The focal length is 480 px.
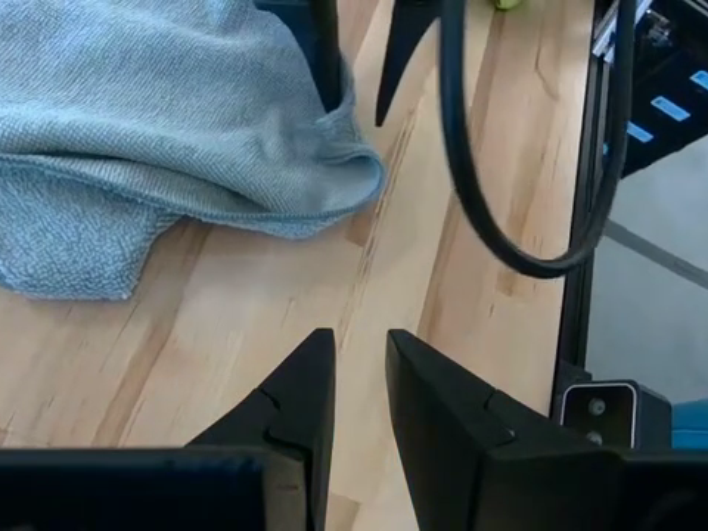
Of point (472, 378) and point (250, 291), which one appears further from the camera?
point (250, 291)

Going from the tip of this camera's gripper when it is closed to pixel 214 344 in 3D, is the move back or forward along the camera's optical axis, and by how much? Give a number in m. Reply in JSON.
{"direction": "forward", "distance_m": 0.116}

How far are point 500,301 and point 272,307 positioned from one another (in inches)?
5.66

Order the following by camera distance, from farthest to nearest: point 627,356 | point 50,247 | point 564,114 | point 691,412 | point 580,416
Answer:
1. point 627,356
2. point 691,412
3. point 564,114
4. point 580,416
5. point 50,247

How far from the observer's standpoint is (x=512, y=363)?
28.8cm

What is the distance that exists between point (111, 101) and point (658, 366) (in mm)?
1790

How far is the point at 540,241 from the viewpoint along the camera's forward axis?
0.33 m

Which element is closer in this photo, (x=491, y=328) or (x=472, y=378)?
(x=472, y=378)

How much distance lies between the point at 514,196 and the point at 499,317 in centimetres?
8.9

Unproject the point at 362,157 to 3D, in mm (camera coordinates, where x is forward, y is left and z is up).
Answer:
(279, -4, 63)

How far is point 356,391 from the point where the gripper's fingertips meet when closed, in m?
0.14

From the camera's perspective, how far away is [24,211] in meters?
0.21

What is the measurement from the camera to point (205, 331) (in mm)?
226

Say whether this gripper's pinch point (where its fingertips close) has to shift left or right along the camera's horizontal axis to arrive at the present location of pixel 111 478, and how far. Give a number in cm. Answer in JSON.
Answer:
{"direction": "left", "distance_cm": 2.1}

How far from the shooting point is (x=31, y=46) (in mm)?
233

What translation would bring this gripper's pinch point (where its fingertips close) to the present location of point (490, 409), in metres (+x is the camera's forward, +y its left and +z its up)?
(-0.040, -0.016, -0.001)

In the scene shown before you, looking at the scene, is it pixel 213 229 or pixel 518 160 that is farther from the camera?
pixel 518 160

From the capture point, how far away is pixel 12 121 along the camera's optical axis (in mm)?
207

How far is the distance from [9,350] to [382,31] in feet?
0.97

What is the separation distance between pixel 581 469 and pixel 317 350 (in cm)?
5.7

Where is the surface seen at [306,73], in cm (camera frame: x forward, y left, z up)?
(27.6, 2.8, 11.1)

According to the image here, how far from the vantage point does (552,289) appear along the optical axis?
1.048 ft

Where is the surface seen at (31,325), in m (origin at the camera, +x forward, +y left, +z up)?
(0.198, 0.140, -0.026)

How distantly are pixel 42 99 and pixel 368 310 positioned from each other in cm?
19.7

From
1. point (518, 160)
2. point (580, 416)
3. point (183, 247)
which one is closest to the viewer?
point (183, 247)

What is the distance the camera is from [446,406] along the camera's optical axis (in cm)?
7.0

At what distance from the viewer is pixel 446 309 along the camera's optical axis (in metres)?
0.28
